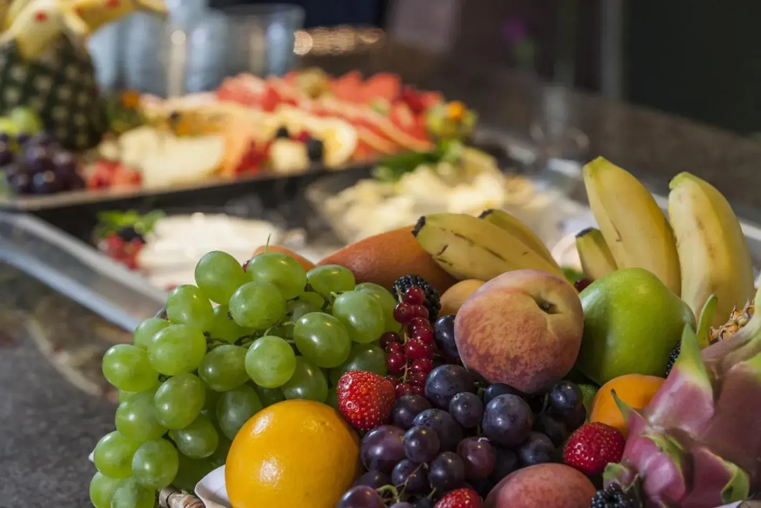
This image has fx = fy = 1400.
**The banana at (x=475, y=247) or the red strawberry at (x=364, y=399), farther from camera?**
Seen from the camera, of the banana at (x=475, y=247) and the red strawberry at (x=364, y=399) the further one is the banana.

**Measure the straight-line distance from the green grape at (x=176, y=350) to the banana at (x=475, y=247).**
The 3D distance between the green grape at (x=176, y=350) and the banana at (x=475, y=247) comes to 0.22 meters.

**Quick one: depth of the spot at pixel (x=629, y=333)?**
The distance from the camera to the spot at pixel (x=629, y=333) is 0.79 meters.

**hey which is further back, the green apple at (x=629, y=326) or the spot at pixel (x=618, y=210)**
In terms of distance to the camera, between the green apple at (x=629, y=326) and the spot at pixel (x=618, y=210) the larger belongs to the spot at pixel (x=618, y=210).

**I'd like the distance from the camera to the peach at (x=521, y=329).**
The peach at (x=521, y=329) sits 0.75 meters from the camera.

